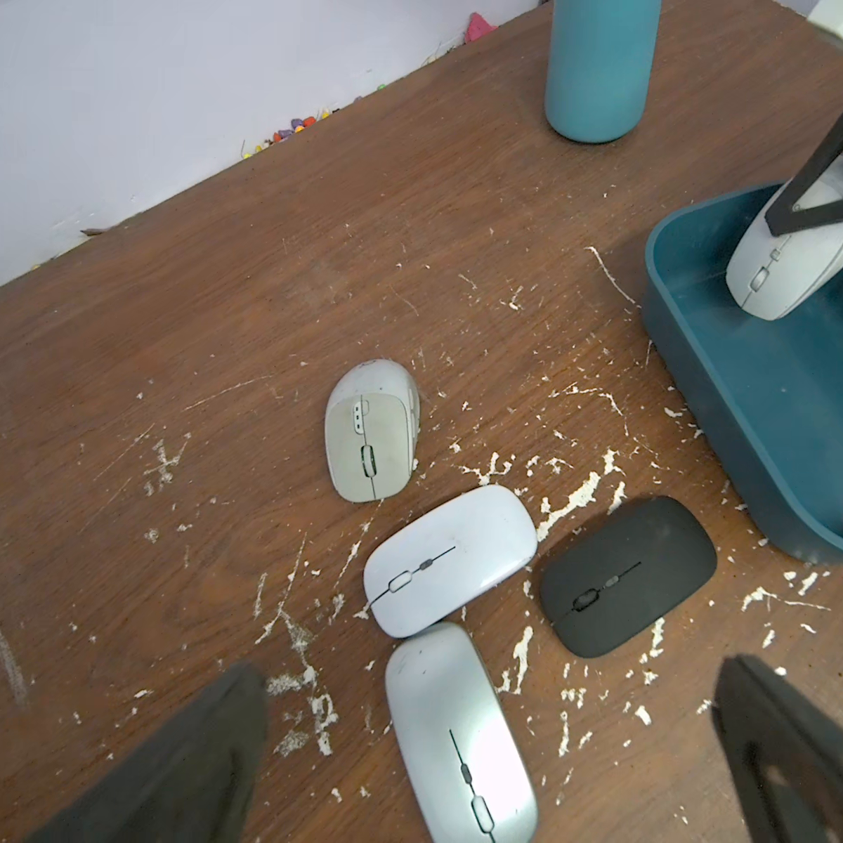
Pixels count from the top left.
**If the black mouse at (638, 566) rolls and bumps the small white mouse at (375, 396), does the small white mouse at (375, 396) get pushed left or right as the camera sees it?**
Left.

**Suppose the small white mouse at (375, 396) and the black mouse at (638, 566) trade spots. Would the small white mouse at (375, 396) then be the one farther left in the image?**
No.

